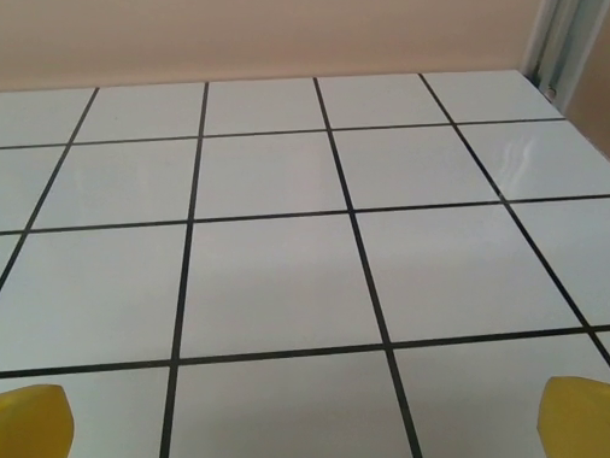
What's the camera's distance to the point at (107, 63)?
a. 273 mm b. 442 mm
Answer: b.
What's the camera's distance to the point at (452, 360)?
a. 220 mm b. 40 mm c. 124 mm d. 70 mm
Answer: a.
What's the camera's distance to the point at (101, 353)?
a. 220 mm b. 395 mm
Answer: a.
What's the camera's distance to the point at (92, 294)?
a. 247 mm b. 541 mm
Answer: a.
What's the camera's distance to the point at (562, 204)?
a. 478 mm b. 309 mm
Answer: b.
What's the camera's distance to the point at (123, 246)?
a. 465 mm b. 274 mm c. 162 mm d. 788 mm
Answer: b.
